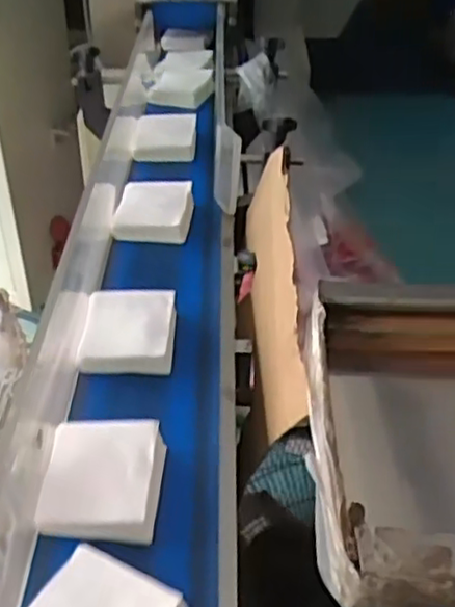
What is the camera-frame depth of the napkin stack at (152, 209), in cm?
95.2
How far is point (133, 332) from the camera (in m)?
0.733
